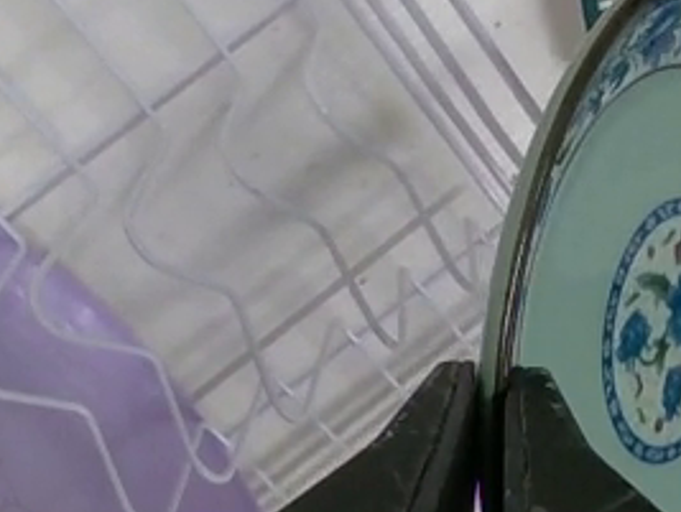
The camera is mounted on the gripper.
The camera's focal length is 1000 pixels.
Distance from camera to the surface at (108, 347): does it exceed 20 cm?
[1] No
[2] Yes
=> 2
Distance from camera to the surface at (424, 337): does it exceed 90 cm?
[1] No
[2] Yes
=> 1
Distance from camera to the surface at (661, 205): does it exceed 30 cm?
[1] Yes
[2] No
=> 2
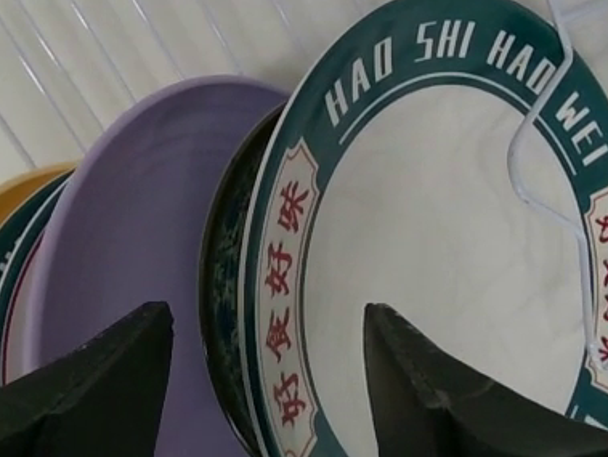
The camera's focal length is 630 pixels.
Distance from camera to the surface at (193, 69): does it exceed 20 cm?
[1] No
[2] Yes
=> 2
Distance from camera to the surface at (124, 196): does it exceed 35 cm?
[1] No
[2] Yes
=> 1
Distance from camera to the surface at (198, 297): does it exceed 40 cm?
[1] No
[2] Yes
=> 1
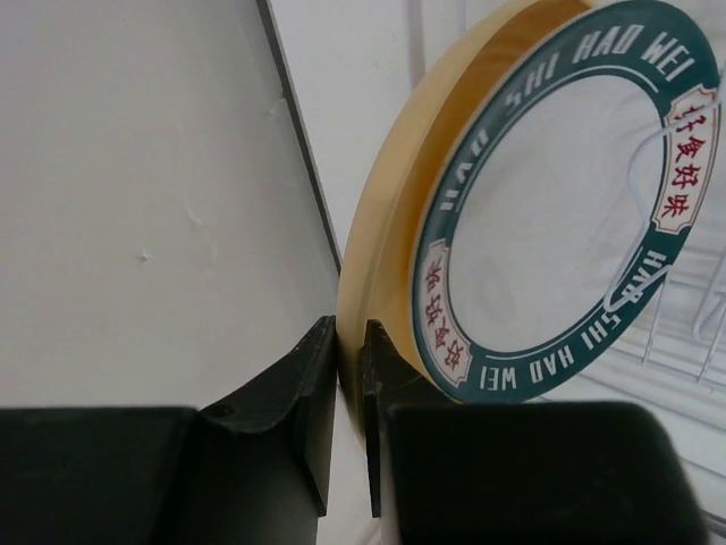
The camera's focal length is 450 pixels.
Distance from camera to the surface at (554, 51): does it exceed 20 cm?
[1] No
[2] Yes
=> 1
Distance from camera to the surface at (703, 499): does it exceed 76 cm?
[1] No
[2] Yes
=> 1
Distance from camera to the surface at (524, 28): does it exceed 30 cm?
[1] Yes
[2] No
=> 2
